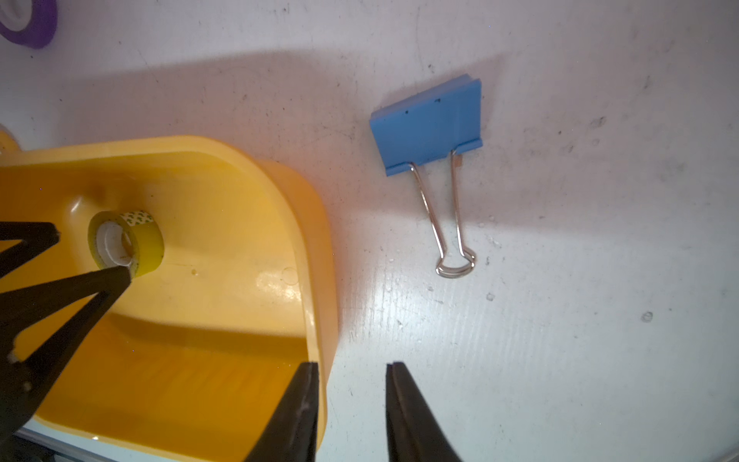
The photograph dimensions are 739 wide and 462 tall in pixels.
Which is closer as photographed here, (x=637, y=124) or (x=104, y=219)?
(x=637, y=124)

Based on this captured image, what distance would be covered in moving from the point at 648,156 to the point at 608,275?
58 mm

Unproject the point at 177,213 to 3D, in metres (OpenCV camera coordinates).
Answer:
(-0.131, -0.012, 0.185)

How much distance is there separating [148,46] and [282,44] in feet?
0.302

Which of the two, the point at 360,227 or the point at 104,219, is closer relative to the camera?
the point at 360,227

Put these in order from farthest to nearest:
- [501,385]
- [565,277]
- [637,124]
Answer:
[501,385]
[565,277]
[637,124]

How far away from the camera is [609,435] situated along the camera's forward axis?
6.29 inches

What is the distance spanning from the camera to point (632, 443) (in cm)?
15.8

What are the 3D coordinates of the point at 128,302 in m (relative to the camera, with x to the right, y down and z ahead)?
(-0.196, 0.057, 0.219)

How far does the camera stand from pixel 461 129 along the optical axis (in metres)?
0.127

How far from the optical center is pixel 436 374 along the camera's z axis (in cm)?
17.5

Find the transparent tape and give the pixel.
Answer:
[145, 243]

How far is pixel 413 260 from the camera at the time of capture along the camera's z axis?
0.159 m

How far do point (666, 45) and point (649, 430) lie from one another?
0.637ft

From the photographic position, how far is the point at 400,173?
0.149m

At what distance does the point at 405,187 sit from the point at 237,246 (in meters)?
0.121

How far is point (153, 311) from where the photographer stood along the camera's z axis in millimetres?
215

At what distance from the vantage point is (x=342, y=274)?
171 millimetres
